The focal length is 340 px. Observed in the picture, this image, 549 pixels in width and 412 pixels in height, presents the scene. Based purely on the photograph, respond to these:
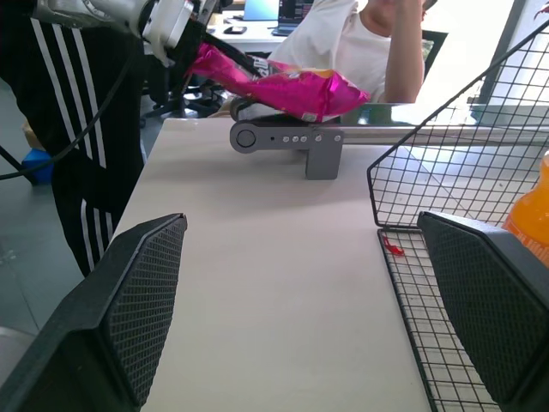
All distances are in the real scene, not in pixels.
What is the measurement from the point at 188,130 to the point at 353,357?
44.8 cm

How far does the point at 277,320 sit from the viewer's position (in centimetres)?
26.4

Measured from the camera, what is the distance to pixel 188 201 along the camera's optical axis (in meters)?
0.396

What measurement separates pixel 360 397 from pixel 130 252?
0.204 m

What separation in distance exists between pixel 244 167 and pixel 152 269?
39.8 cm

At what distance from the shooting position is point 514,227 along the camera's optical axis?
27.3 cm

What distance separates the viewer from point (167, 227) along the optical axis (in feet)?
0.282

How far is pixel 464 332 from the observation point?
0.078m

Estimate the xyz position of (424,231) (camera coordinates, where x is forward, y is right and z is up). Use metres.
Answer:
(0.099, 0.045, -0.008)

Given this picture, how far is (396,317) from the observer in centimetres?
27.1

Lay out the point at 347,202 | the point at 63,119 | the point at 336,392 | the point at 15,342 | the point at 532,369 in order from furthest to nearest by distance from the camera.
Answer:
the point at 63,119, the point at 347,202, the point at 15,342, the point at 336,392, the point at 532,369

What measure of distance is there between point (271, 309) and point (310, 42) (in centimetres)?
76.7

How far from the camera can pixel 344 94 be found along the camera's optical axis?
1.209 ft

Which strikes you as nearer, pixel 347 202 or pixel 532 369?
pixel 532 369

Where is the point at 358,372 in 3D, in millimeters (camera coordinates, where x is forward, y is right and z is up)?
(231, 59, -115)

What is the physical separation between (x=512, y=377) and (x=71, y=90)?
0.783 m

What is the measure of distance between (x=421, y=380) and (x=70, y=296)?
0.786 ft

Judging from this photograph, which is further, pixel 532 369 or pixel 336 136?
pixel 336 136

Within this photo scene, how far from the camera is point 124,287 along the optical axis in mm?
63

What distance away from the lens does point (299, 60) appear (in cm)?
86.9

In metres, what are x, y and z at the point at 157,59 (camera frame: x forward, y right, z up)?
(0.373, -0.127, 0.161)

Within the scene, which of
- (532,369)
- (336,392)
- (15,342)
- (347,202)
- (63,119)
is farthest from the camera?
(63,119)

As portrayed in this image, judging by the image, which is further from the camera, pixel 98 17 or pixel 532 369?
pixel 98 17
